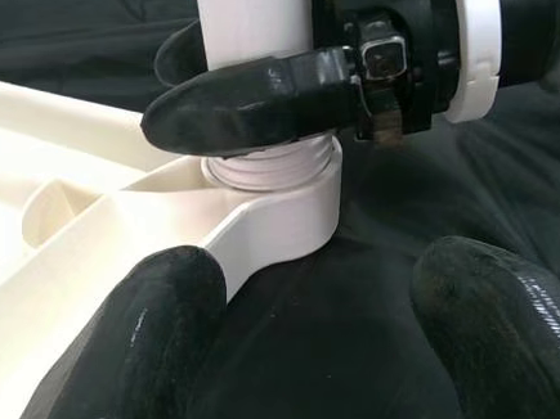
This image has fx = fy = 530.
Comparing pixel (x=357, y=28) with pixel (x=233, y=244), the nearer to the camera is pixel (x=357, y=28).
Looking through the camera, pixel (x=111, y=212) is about 19.2 cm away.
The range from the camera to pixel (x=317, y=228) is 20.2 cm.
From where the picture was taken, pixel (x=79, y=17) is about 40.3 cm away.
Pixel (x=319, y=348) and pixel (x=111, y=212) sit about 9.0 cm from each other.
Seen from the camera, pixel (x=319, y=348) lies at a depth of 17.3 cm.
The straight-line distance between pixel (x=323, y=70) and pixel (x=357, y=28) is 1.6 cm.
